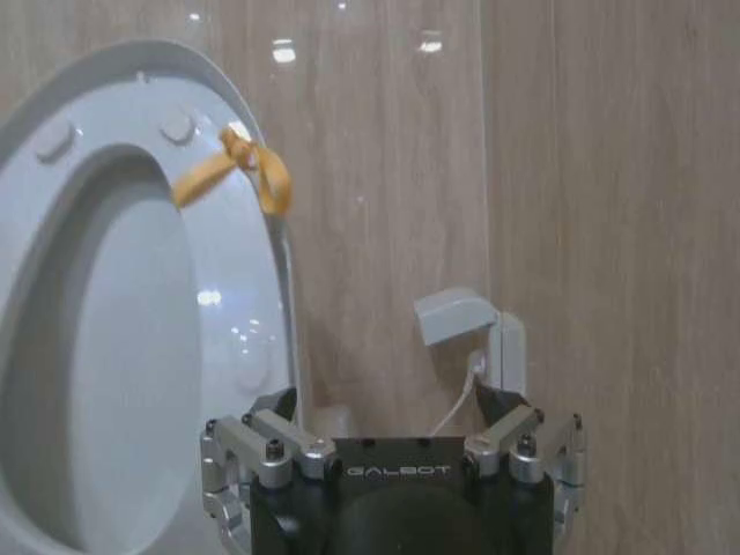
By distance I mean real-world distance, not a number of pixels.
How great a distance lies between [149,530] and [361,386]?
1.236 feet

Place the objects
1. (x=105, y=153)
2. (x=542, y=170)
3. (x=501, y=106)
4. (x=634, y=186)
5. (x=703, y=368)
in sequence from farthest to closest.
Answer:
(x=501, y=106) → (x=542, y=170) → (x=105, y=153) → (x=634, y=186) → (x=703, y=368)

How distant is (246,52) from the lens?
2.121 feet

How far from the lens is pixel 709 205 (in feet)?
0.84

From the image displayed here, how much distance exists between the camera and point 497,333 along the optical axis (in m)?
0.55

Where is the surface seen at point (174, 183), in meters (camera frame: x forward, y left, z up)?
(0.354, 0.186, 0.069)

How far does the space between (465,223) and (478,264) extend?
6.0cm

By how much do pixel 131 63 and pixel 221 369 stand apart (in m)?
0.27

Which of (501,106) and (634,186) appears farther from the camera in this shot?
(501,106)

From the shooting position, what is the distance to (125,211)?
0.39 m

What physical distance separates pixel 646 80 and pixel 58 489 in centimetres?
61.0

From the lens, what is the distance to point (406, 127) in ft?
2.18

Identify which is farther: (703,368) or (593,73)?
(593,73)

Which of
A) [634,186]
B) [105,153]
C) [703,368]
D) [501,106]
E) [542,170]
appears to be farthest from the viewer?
[501,106]

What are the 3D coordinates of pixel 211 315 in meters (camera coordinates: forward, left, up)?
(0.332, 0.142, -0.022)

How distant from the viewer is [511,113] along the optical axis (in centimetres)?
55.4

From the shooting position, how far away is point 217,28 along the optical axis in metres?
0.64

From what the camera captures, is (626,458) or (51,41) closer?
(626,458)

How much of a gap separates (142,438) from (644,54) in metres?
0.54

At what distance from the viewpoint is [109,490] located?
38.8 centimetres

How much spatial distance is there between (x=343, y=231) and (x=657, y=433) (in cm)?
49.1

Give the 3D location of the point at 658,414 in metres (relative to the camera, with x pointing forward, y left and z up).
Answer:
(0.310, -0.238, -0.083)

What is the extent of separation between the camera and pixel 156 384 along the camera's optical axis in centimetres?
38.7
